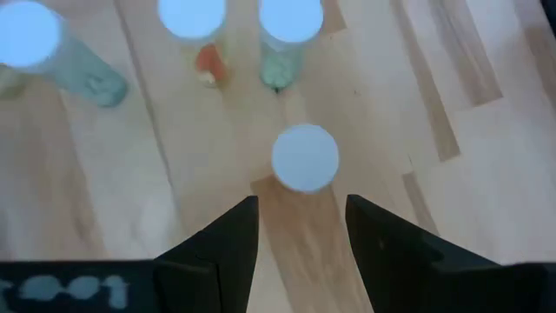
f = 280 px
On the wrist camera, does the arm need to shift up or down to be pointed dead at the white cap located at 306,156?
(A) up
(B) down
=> (A) up
